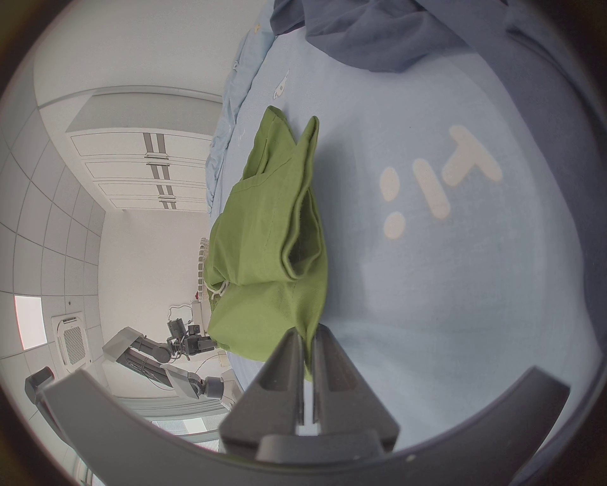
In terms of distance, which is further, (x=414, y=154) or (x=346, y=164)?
(x=346, y=164)

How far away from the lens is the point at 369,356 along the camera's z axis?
0.231ft

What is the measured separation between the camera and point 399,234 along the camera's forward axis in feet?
0.21

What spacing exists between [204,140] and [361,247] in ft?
5.25

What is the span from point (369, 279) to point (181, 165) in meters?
1.91

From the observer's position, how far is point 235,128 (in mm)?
496

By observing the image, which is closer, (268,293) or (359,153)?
(359,153)

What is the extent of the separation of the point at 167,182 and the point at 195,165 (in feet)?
1.57

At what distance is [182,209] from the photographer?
2134mm

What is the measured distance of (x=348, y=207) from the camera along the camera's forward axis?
0.09m

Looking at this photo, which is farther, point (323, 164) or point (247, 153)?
point (247, 153)

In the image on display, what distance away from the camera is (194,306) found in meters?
2.65

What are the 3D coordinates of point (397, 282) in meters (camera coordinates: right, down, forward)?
(0.041, 0.017, 0.063)

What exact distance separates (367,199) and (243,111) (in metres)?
0.55

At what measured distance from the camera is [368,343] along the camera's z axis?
0.237 feet

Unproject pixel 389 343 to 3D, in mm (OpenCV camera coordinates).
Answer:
(40, 46, 63)

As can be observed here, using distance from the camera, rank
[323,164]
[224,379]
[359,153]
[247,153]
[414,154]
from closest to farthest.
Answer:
1. [414,154]
2. [359,153]
3. [323,164]
4. [247,153]
5. [224,379]

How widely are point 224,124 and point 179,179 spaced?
4.714 feet

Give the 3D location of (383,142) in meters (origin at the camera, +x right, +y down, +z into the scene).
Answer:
(0.040, -0.049, 0.067)

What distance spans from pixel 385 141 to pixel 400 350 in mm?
97

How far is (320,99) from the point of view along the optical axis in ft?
0.35

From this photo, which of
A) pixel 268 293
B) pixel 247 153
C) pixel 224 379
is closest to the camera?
pixel 268 293

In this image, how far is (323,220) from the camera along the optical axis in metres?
0.10
